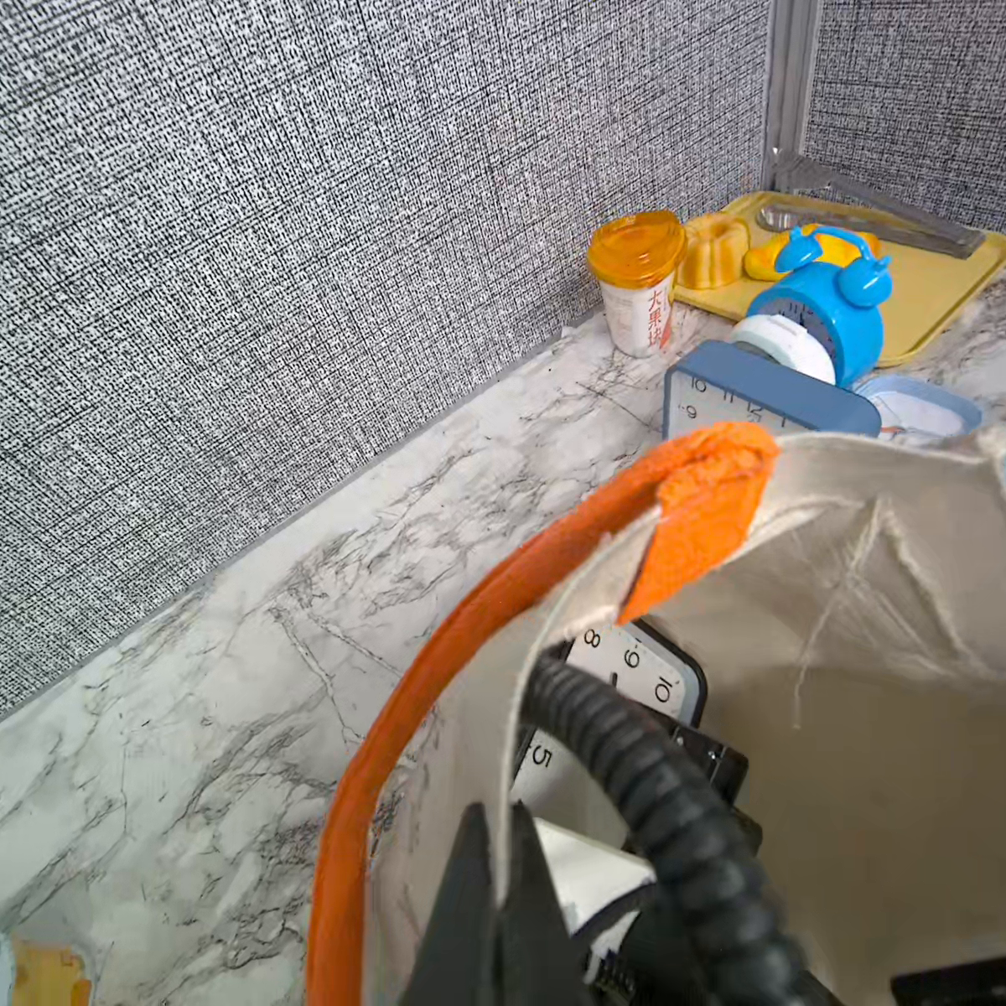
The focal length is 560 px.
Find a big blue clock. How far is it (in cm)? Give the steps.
Position in the image: (833, 298)
Edge pixels: (782, 275), (884, 329)
Apparent size = √((884 - 782)² + (329 - 275)²) = 115 px
True size ≈ 8.8 cm
Depth = focal length · true size / apparent size = 560 · 8.8 / 115 = 42.9 cm
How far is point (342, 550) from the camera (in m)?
0.538
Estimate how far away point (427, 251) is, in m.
0.576
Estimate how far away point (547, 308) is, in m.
0.683
